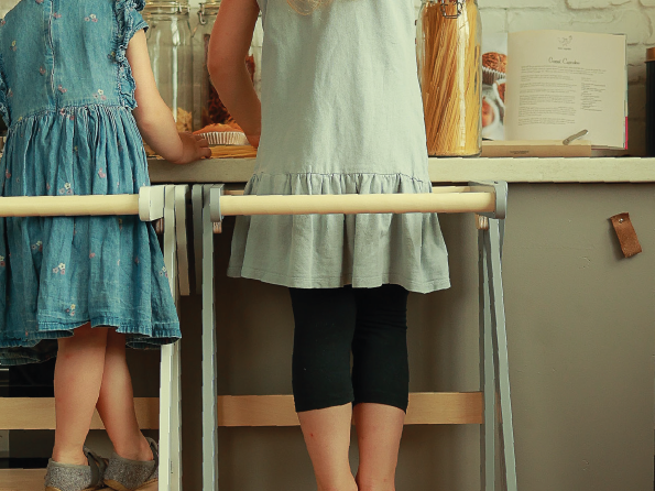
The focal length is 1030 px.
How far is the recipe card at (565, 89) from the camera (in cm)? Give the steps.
Endpoints: (507, 90), (626, 90)
Physical size ≈ 24.6 cm
Size in pixels = 626 − 507 = 119 px
Distance = focal length × physical size ÷ size in pixels = 1030 × 24.6 ÷ 119 = 212.9 cm
